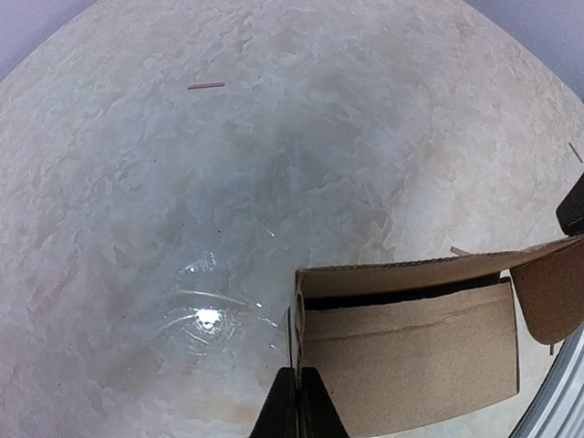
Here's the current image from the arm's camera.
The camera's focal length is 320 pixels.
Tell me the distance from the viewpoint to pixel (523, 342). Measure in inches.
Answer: Pixel (523, 342) sits about 8.6 inches away.
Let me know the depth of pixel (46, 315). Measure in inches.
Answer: 8.3 inches, roughly.
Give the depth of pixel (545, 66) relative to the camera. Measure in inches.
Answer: The depth is 12.9 inches.
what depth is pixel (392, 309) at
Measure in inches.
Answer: Pixel (392, 309) sits about 4.7 inches away.
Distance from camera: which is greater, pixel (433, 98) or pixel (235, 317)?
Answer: Farther: pixel (433, 98)
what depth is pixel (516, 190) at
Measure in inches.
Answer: It's roughly 10.3 inches from the lens.
